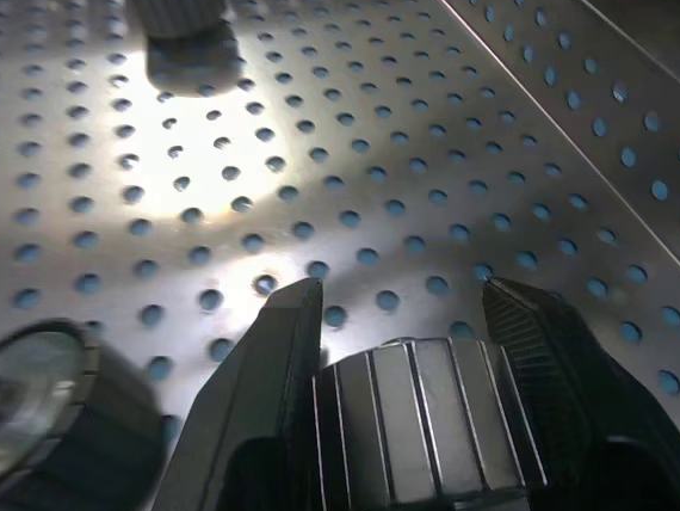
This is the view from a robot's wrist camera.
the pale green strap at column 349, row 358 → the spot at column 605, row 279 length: No pale green strap in view
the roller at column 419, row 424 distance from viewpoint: 2.9 inches
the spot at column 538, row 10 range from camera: 6.7 inches
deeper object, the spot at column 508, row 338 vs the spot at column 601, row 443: The spot at column 508, row 338
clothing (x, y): Not in frame
